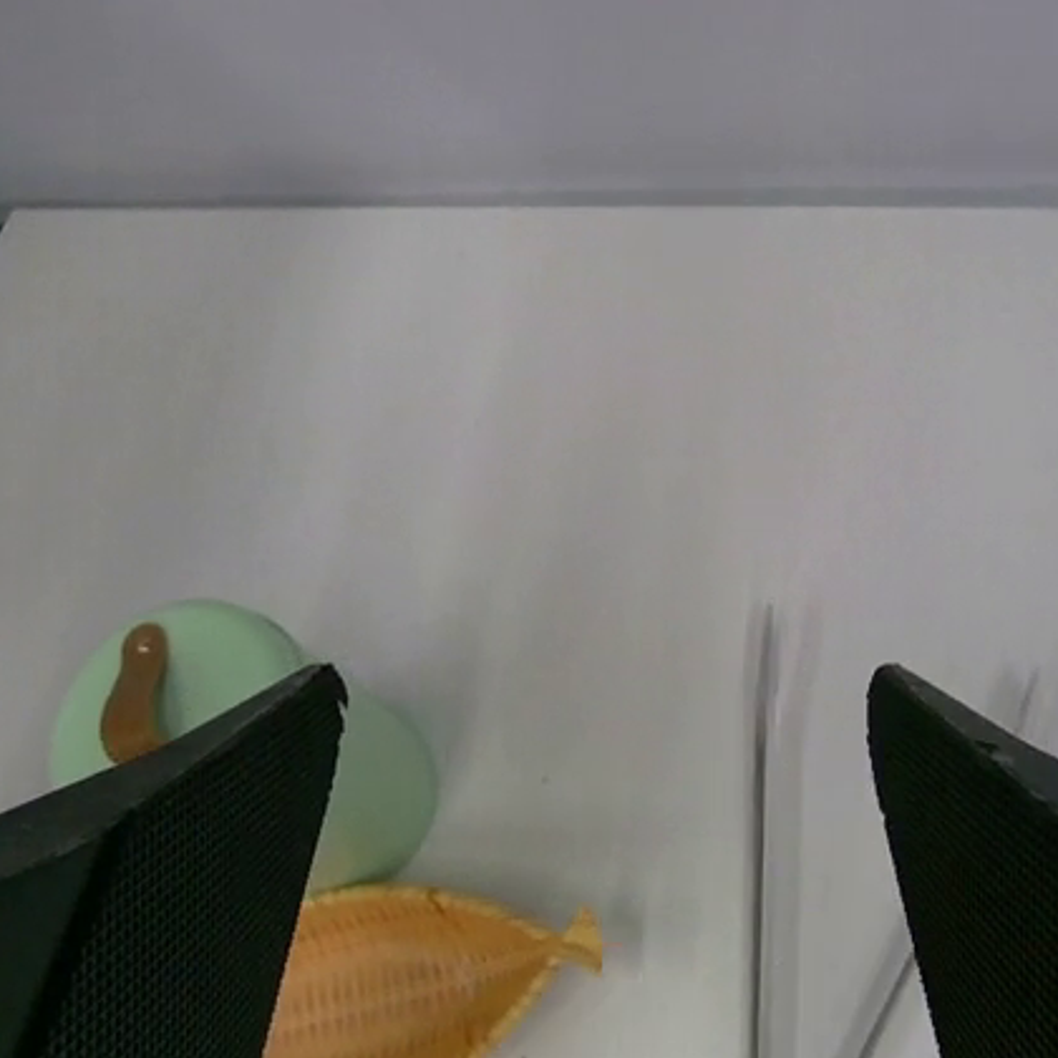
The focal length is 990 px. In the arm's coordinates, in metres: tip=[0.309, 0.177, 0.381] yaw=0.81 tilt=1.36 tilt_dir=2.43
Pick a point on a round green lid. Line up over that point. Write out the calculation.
Round green lid: at (233, 653)
Going straight down, the gripper lands at: (759, 941)
Offset right in the picture ≈ -0.192 m
Offset up in the picture ≈ 0.092 m
Picture right, in the arm's axes = (cos(yaw), sin(yaw)) = (cos(0.81), sin(0.81)) = (0.689, 0.724)
Picture up, in the arm's axes = (-sin(yaw), cos(yaw)) = (-0.724, 0.689)
Move = offset right × picture right + offset up × picture up = -0.192 × (0.689, 0.724) + 0.092 × (-0.724, 0.689) = (-0.199, -0.076) m
New position = tip + move = (0.309, 0.177) + (-0.199, -0.076) = (0.110, 0.101) m
Length of the move = √((-0.199)² + (-0.076)²) = 0.213 m
Lined up before the move (within 0.02 m)? 0.213 ≥ 0.02, so no
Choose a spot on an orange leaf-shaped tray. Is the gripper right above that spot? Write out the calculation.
Orange leaf-shaped tray: at (406, 981)
Going straight down, the gripper lands at: (759, 941)
Offset right in the picture ≈ -0.168 m
Offset up in the picture ≈ -0.018 m
Picture right, in the arm's axes = (cos(yaw), sin(yaw)) = (cos(0.81), sin(0.81)) = (0.689, 0.724)
Picture up, in the arm's axes = (-sin(yaw), cos(yaw)) = (-0.724, 0.689)
Move = offset right × picture right + offset up × picture up = -0.168 × (0.689, 0.724) + (-0.018) × (-0.724, 0.689) = (-0.103, -0.134) m
New position = tip + move = (0.309, 0.177) + (-0.103, -0.134) = (0.206, 0.043) m
Length of the move = √((-0.103)² + (-0.134)²) = 0.169 m
Lined up (within 0.02 m)? 0.169 ≥ 0.02, so no
